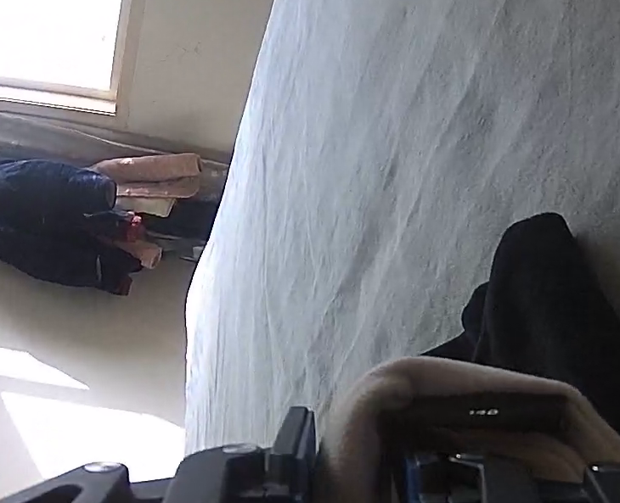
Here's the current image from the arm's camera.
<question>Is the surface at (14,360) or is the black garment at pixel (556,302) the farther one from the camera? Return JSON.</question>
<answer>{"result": "surface at (14,360)"}</answer>
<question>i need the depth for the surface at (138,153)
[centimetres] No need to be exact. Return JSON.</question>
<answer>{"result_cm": 274}</answer>
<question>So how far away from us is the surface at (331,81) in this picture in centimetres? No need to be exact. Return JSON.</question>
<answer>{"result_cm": 59}</answer>
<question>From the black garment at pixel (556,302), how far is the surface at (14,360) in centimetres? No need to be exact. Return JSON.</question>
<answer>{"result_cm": 262}</answer>
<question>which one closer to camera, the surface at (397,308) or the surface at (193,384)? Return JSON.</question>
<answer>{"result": "surface at (397,308)"}</answer>
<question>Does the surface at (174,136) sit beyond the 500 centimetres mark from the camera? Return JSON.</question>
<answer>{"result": false}</answer>
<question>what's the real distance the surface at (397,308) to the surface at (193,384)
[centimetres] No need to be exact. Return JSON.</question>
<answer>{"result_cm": 147}</answer>
